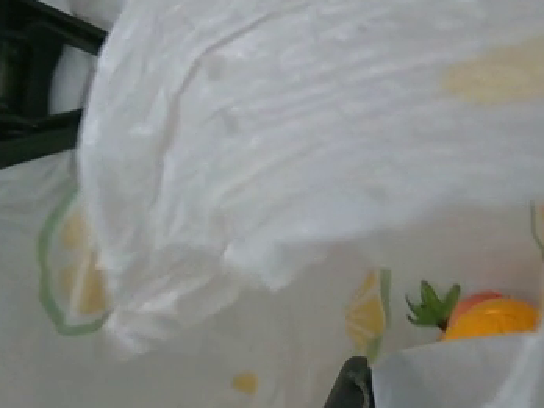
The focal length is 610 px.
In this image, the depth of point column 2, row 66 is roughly 24 cm.
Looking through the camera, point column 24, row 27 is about 24 cm away.
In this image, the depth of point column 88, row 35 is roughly 24 cm.
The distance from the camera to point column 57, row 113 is 25 cm.
